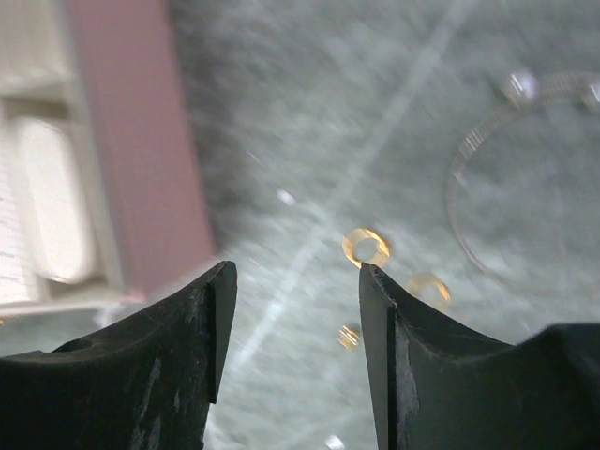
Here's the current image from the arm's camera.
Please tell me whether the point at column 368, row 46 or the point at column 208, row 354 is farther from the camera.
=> the point at column 368, row 46
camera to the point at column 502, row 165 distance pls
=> approx. 20.8 centimetres
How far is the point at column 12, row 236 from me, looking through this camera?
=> approx. 19.7 centimetres
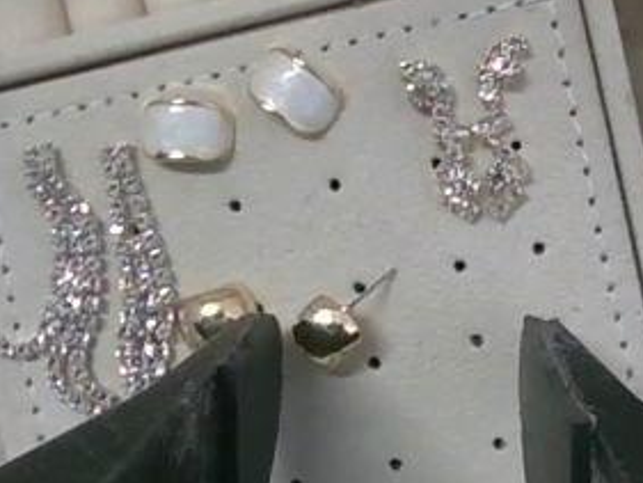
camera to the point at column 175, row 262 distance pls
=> approx. 15.9 centimetres
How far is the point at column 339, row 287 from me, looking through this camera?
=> approx. 15.5 centimetres
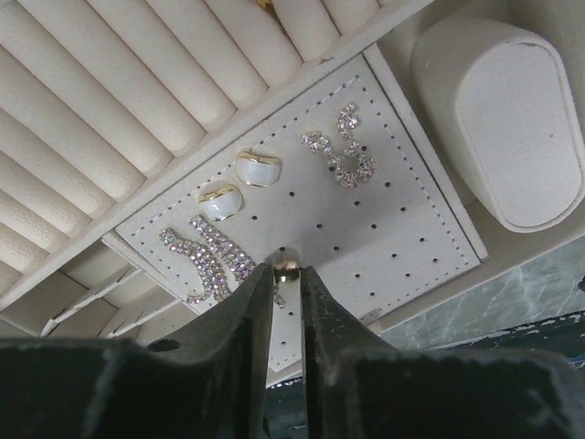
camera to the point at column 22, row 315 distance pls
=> approx. 16.1 centimetres
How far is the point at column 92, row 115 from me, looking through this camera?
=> approx. 12.4 centimetres
